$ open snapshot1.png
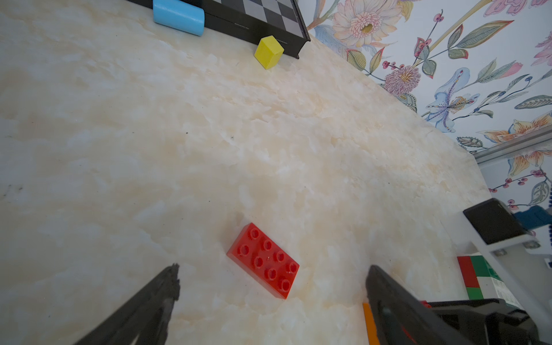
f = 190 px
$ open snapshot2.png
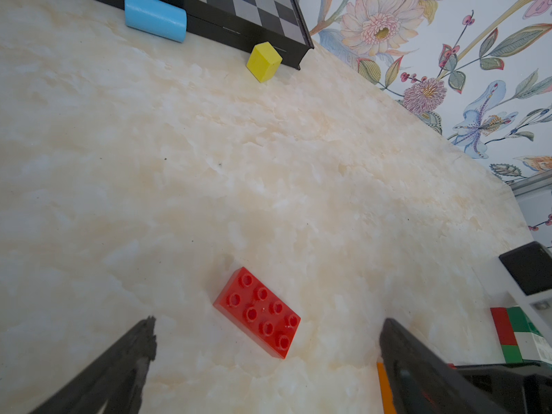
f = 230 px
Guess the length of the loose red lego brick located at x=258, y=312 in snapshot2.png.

I'd say 6.4 cm.

